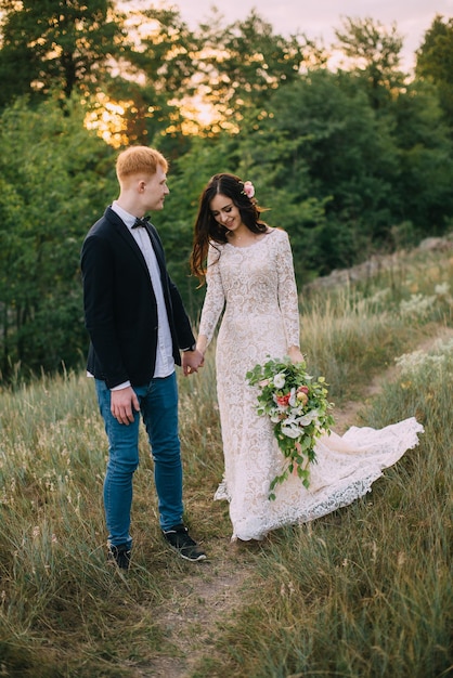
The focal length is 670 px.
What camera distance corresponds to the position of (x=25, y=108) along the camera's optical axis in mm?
13820

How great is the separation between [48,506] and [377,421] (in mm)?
2458

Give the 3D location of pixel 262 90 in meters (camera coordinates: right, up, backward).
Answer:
(1.47, 10.06, -26.98)

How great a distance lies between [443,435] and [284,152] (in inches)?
755

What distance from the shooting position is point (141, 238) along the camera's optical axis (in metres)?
3.47

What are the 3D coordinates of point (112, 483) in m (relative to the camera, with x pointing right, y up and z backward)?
(-0.59, -0.74, -3.42)

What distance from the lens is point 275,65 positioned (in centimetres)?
2730

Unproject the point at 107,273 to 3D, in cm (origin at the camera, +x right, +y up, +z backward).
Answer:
(-58, 32, -325)

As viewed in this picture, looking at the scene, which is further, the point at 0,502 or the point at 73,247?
the point at 73,247

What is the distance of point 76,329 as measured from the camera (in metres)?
12.7

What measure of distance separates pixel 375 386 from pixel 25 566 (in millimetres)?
4149

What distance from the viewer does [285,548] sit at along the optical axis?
347cm

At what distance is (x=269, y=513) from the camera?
381cm

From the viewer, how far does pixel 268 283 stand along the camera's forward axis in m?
4.00

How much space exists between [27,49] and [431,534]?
2132 centimetres

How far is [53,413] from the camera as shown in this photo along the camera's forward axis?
572 cm

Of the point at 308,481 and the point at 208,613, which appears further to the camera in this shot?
the point at 308,481

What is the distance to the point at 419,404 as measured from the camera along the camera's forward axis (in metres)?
4.90

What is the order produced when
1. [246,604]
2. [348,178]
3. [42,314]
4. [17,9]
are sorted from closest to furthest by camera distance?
1. [246,604]
2. [42,314]
3. [17,9]
4. [348,178]

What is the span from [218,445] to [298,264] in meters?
13.4

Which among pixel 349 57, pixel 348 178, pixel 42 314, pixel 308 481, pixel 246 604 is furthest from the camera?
pixel 349 57

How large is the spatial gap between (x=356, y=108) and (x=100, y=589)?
23.7 meters

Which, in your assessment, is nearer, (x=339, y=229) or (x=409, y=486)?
(x=409, y=486)
